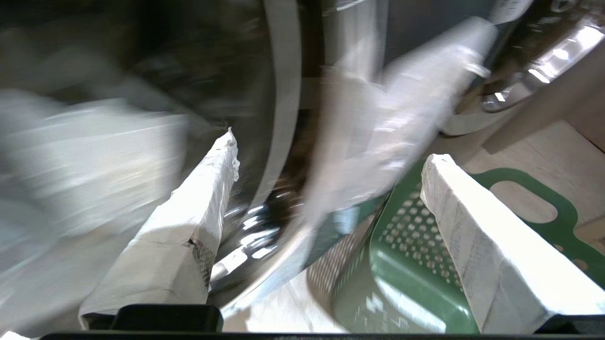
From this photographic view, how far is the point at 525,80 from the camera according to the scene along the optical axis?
19.30 inches

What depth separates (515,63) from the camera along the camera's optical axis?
505mm

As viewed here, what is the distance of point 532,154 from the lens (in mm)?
1086

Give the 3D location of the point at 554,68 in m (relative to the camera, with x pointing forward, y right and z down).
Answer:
(0.474, 0.395, -0.164)

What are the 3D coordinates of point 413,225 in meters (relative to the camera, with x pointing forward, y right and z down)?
(0.591, 0.216, 0.099)

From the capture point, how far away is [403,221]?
59.5 centimetres

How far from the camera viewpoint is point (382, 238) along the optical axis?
64.9 centimetres

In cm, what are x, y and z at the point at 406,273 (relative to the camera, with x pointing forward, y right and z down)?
(67.0, 22.9, 21.8)

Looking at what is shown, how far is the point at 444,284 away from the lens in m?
0.66

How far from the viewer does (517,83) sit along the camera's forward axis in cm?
49.7

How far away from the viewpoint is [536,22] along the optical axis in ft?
1.54

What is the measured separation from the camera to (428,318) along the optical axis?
2.090 feet
